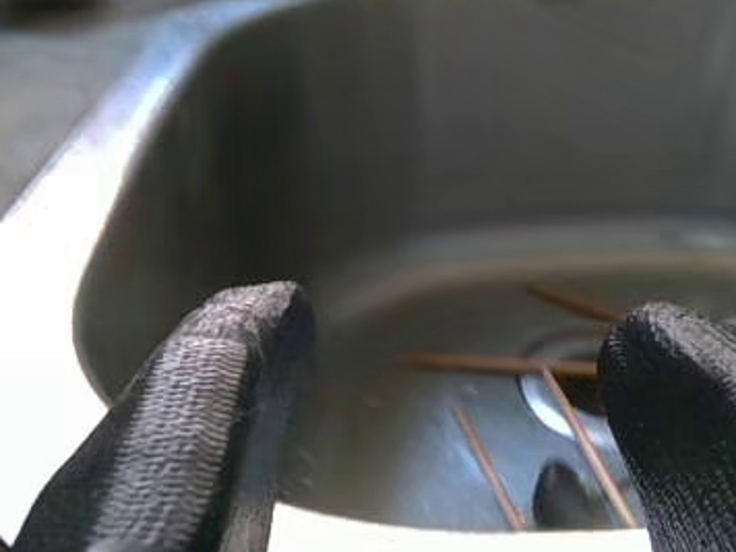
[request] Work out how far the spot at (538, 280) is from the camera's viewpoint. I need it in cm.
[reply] 56.7 cm
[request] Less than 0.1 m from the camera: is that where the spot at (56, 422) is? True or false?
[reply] false
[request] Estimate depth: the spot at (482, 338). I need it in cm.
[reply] 52.0 cm
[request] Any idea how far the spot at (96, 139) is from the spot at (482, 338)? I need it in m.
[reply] 0.297 m
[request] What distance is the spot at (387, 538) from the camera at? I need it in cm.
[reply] 12.7 cm
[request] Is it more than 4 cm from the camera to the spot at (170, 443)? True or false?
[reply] true
